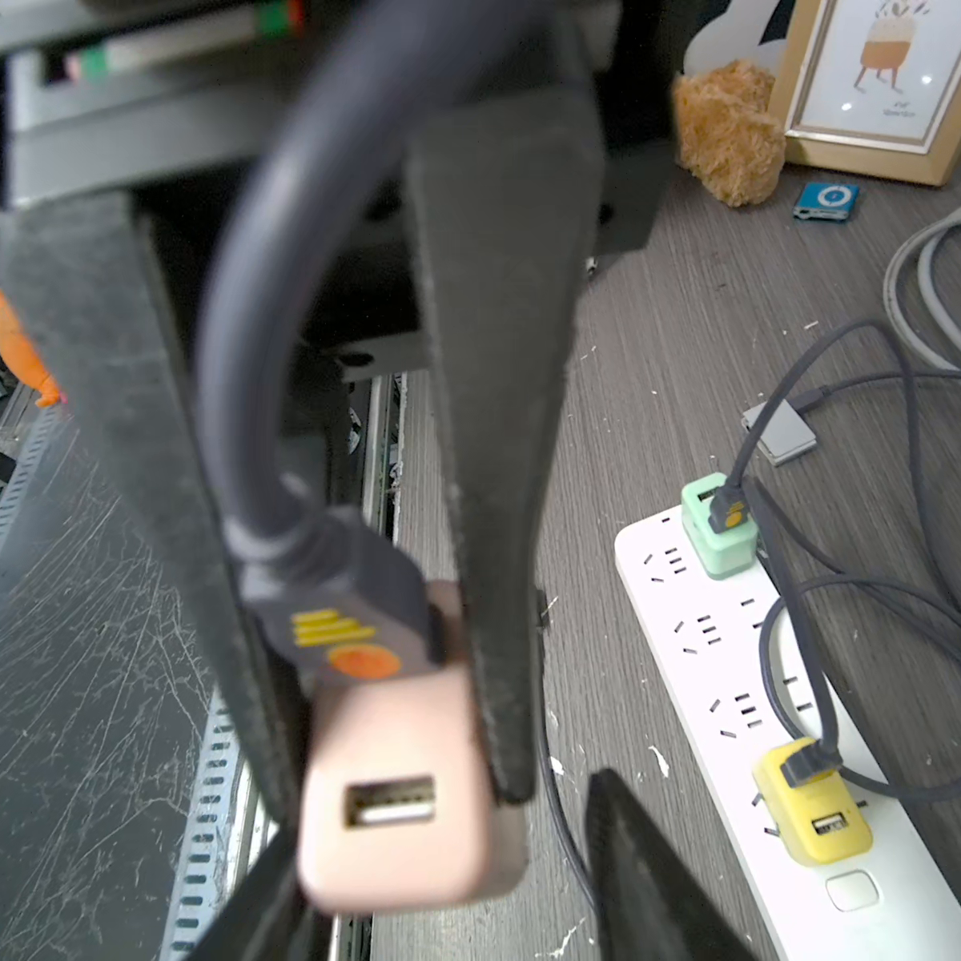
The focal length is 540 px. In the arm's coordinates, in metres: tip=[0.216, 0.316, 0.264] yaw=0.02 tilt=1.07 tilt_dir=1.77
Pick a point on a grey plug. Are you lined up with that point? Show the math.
Grey plug: pixel (346, 619)
Going straight down, the gripper lands at: (479, 792)
Offset right in the image ≈ -0.003 m
Offset up in the image ≈ 0.014 m
Image right, in the arm's axes = (cos(yaw), sin(yaw)) = (cos(0.02), sin(0.02)) = (1.000, 0.020)
Image up, in the arm's axes = (-sin(yaw), cos(yaw)) = (-0.020, 1.000)
Move = offset right * image right + offset up * image up = -0.003 * (1.000, 0.020) + 0.014 * (-0.020, 1.000) = (-0.003, 0.014) m
Target = tip + move = (0.216, 0.316) + (-0.003, 0.014) = (0.213, 0.330) m
Distance to move = sqrt((-0.003)^2 + 0.014^2) = 0.014 m
Lined up (within 0.02 m)? 0.014 < 0.02, so yes
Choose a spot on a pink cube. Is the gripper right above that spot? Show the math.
Pink cube: pixel (408, 823)
Going straight down, the gripper lands at: (479, 792)
Offset right in the image ≈ -0.001 m
Offset up in the image ≈ -0.006 m
Image right, in the arm's axes = (cos(yaw), sin(yaw)) = (cos(0.02), sin(0.02)) = (1.000, 0.020)
Image up, in the arm's axes = (-sin(yaw), cos(yaw)) = (-0.020, 1.000)
Move = offset right * image right + offset up * image up = -0.001 * (1.000, 0.020) + (-0.006) * (-0.020, 1.000) = (-0.001, -0.006) m
Target = tip + move = (0.216, 0.316) + (-0.001, -0.006) = (0.215, 0.310) m
Distance to move = sqrt((-0.001)^2 + (-0.006)^2) = 0.006 m
Lined up (within 0.02 m)? 0.006 < 0.02, so yes
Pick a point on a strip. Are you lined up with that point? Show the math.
Strip: pixel (666, 615)
Going straight down, the gripper lands at: (479, 792)
Offset right in the image ≈ 0.043 m
Offset up in the image ≈ 0.103 m
Image right, in the arm's axes = (cos(yaw), sin(yaw)) = (cos(0.02), sin(0.02)) = (1.000, 0.020)
Image up, in the arm's axes = (-sin(yaw), cos(yaw)) = (-0.020, 1.000)
Move = offset right * image right + offset up * image up = 0.043 * (1.000, 0.020) + 0.103 * (-0.020, 1.000) = (0.041, 0.104) m
Target = tip + move = (0.216, 0.316) + (0.041, 0.104) = (0.257, 0.420) m
Distance to move = sqrt(0.041^2 + 0.104^2) = 0.112 m
Lined up (within 0.02 m)? 0.112 >= 0.02, so no
